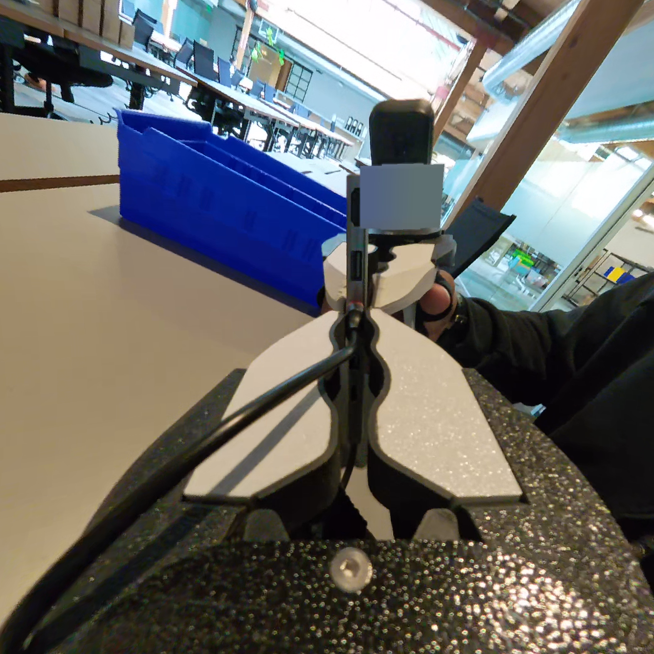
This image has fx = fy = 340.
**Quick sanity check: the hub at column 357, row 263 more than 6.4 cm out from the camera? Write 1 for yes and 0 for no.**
1

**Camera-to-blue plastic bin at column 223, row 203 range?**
36.4 cm

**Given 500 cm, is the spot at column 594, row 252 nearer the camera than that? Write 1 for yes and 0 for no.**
1

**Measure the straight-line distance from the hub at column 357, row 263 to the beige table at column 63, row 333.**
20.2 cm

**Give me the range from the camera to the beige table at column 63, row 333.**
23.2 cm

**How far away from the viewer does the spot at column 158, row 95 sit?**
444.1 cm

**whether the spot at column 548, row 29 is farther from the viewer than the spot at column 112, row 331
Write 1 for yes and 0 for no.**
1

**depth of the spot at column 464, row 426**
7.5 cm

